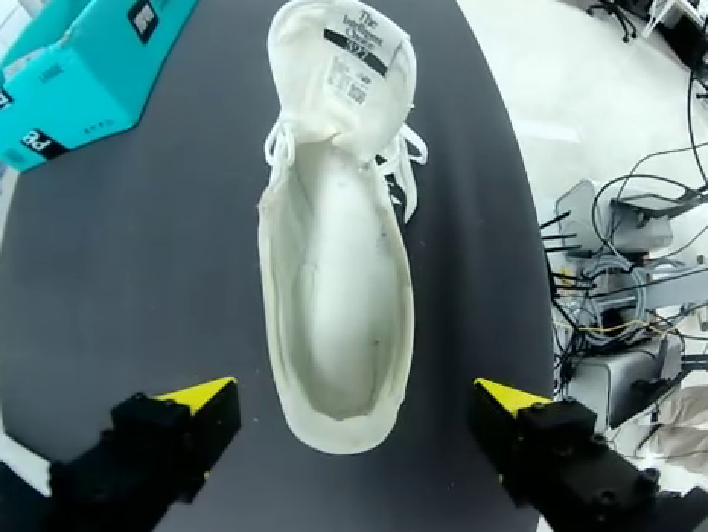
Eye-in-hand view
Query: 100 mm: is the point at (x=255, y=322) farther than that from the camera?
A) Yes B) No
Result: A
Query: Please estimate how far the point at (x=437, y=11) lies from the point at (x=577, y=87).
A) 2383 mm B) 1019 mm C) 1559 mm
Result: C
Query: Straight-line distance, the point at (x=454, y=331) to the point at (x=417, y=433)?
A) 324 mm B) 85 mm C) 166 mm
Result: B
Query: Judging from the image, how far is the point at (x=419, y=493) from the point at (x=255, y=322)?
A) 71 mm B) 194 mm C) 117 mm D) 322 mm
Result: B
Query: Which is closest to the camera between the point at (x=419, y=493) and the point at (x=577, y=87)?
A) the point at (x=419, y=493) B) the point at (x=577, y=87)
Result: A
